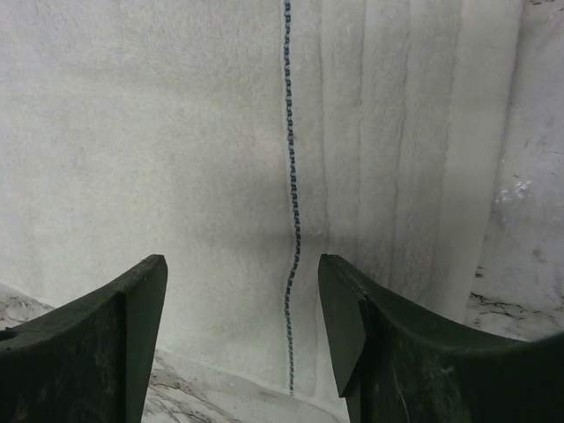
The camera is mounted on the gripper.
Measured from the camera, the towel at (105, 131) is 7.8 inches away.
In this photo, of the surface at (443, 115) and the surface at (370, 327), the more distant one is the surface at (443, 115).
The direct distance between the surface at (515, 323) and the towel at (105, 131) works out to 8.0 inches.
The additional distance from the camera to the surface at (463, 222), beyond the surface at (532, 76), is 0.8 inches.
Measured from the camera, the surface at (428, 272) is 5.8 inches away.
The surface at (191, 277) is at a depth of 8.1 inches.
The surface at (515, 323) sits 5.5 inches from the camera.
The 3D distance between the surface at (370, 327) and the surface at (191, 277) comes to 5.4 inches.
